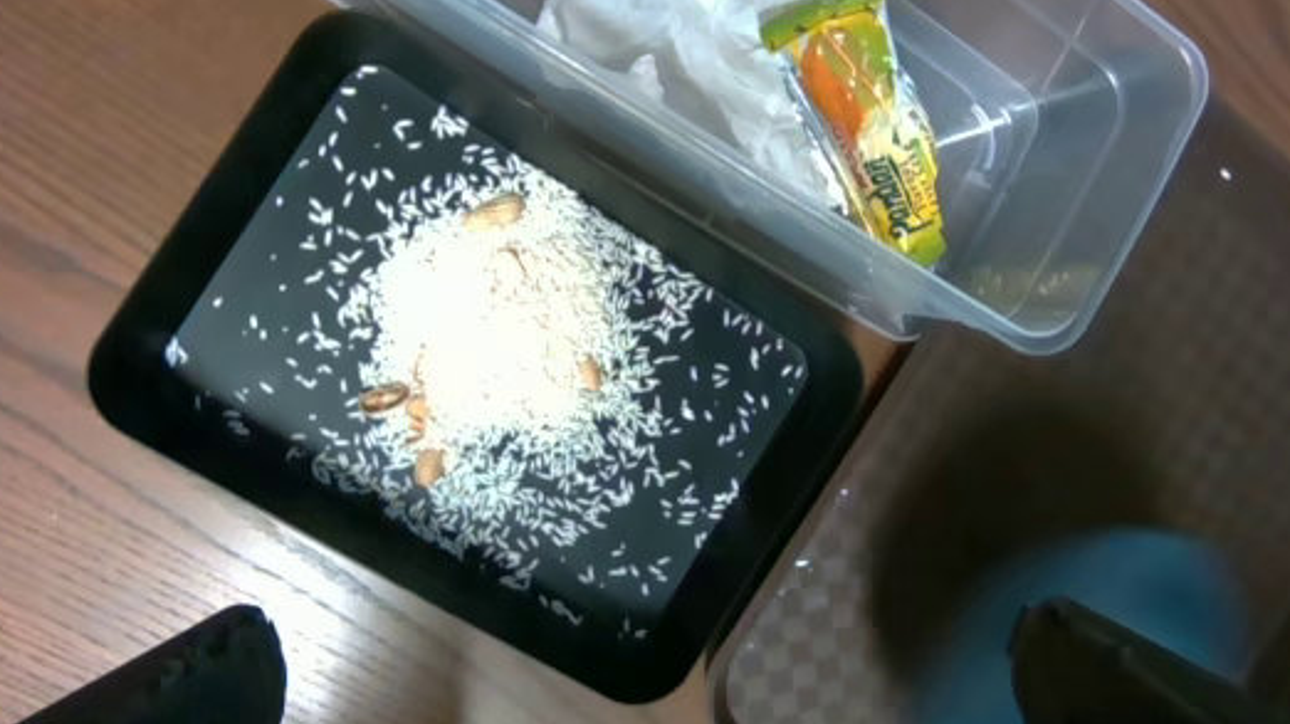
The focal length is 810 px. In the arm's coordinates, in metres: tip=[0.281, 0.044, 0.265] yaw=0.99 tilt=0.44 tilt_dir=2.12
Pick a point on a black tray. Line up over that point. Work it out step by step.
Black tray: at (198, 423)
Where the gripper would land: (517, 402)
Gap right in the picture: about -0.133 m
Gap up in the picture: about -0.007 m
Picture right, in the arm's axes = (cos(yaw), sin(yaw)) = (cos(0.99), sin(0.99)) = (0.549, 0.836)
Picture up, in the arm's axes = (-sin(yaw), cos(yaw)) = (-0.836, 0.549)
Move = gap right * picture right + gap up * picture up = -0.133 * (0.549, 0.836) + (-0.007) * (-0.836, 0.549) = (-0.067, -0.115) m
Target = tip + move = (0.281, 0.044) + (-0.067, -0.115) = (0.214, -0.071) m
Distance to move = sqrt((-0.067)^2 + (-0.115)^2) = 0.133 m
Lined up to begin with (within 0.02 m)? 0.133 >= 0.02, so no
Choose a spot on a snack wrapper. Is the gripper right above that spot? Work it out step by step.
Snack wrapper: at (851, 87)
Where the gripper would land: (517, 402)
Gap right in the picture: about 0.139 m
Gap up in the picture: about 0.137 m
Picture right, in the arm's axes = (cos(yaw), sin(yaw)) = (cos(0.99), sin(0.99)) = (0.549, 0.836)
Picture up, in the arm's axes = (-sin(yaw), cos(yaw)) = (-0.836, 0.549)
Move = gap right * picture right + gap up * picture up = 0.139 * (0.549, 0.836) + 0.137 * (-0.836, 0.549) = (-0.038, 0.191) m
Target = tip + move = (0.281, 0.044) + (-0.038, 0.191) = (0.243, 0.235) m
Distance to move = sqrt((-0.038)^2 + 0.191^2) = 0.195 m
Lined up (within 0.02 m)? 0.195 >= 0.02, so no
